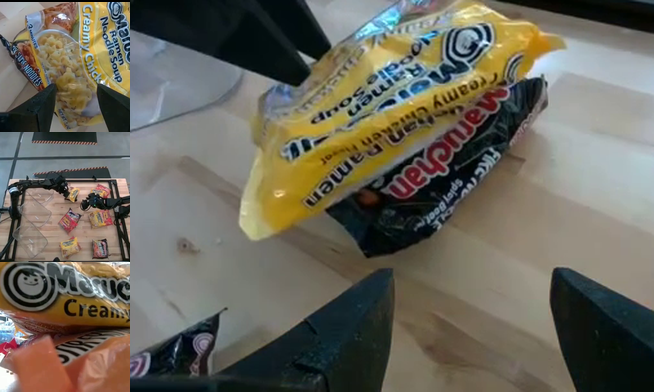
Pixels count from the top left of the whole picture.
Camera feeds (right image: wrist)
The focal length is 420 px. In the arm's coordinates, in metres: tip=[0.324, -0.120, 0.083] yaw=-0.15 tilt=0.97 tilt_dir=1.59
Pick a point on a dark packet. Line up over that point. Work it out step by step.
Dark packet: at (434, 183)
Where the gripper would land: (517, 377)
Gap right in the picture ≈ -0.026 m
Gap up in the picture ≈ 0.077 m
Picture right, in the arm's axes = (cos(yaw), sin(yaw)) = (cos(-0.15), sin(-0.15)) = (0.989, -0.149)
Picture up, in the arm's axes = (-sin(yaw), cos(yaw)) = (0.149, 0.989)
Move = gap right × picture right + gap up × picture up = -0.026 × (0.989, -0.149) + 0.077 × (0.149, 0.989) = (-0.014, 0.080) m
New position = tip + move = (0.324, -0.120) + (-0.014, 0.080) = (0.310, -0.040) m
Distance to move = √((-0.014)² + 0.080²) = 0.081 m
Lined up before moving (within 0.02 m)? 0.081 ≥ 0.02, so no
